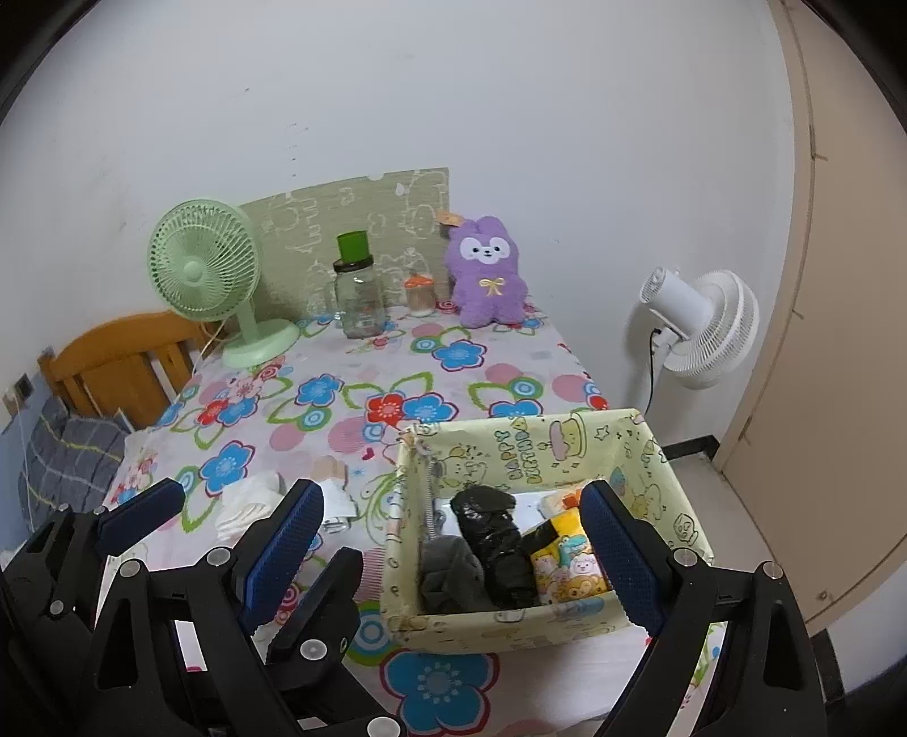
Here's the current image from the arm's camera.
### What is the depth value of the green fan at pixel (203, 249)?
Roughly 40.0 cm.

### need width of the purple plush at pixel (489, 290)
Roughly 11.6 cm.

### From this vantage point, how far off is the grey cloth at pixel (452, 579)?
Roughly 19.7 cm.

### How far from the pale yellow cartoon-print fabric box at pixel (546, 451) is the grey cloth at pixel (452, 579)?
Roughly 13.0 cm.

